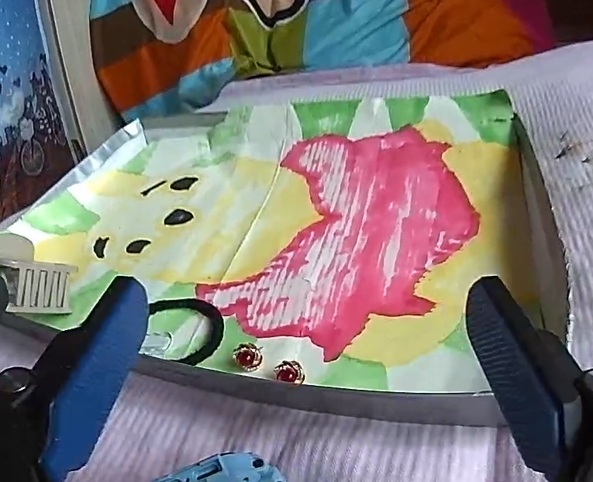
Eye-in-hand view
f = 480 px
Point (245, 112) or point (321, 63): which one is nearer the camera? point (245, 112)
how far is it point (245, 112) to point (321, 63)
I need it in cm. about 80.6 centimetres
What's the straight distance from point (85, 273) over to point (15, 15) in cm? about 100.8 centimetres
